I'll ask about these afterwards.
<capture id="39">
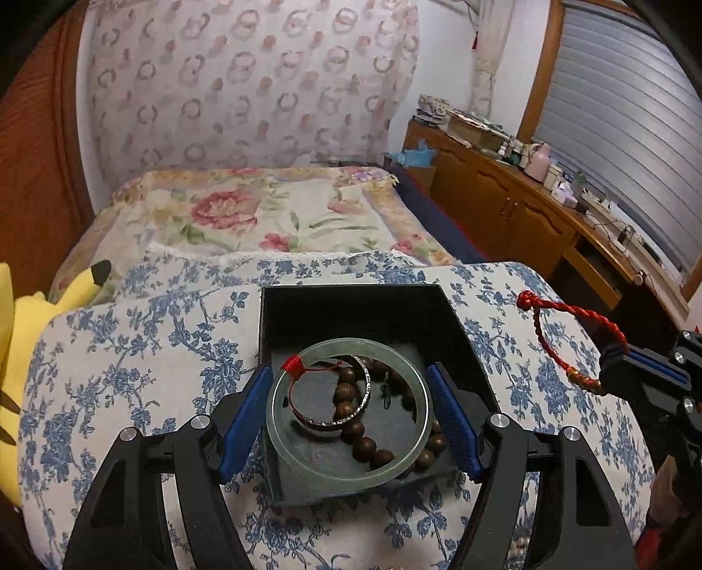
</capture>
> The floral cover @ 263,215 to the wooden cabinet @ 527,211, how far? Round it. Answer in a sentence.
The distance is about 48 inches.
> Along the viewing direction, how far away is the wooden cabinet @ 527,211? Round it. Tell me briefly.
44 inches or so.
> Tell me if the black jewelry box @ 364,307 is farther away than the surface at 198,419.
yes
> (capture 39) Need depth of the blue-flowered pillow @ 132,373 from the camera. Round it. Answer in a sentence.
The depth is 6 inches.
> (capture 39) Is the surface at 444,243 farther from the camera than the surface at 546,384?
yes
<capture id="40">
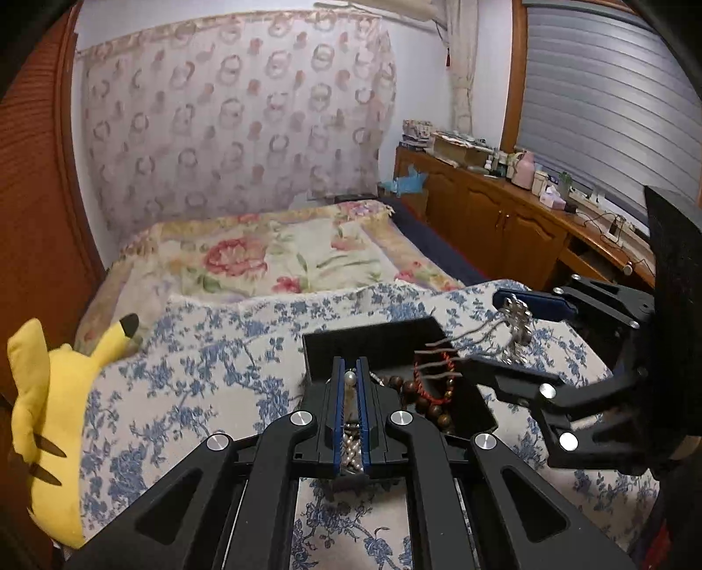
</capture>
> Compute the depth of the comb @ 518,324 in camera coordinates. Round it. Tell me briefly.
6 inches or so.
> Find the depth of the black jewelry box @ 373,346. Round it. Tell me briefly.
Around 10 inches.
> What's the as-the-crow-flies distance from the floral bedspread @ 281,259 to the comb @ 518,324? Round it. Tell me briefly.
Looks like 35 inches.
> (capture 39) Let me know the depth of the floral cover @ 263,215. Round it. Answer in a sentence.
It's 33 inches away.
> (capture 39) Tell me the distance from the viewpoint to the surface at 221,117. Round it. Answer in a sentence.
The depth is 52 inches.
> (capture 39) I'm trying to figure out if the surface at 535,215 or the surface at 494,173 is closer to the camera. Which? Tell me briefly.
Should be the surface at 535,215.
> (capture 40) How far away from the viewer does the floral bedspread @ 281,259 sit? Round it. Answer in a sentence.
Its depth is about 37 inches.
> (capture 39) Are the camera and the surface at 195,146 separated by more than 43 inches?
yes
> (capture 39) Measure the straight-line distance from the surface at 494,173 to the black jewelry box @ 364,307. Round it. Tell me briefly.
Close to 59 inches.
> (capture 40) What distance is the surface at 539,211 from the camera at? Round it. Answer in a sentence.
The depth is 42 inches.
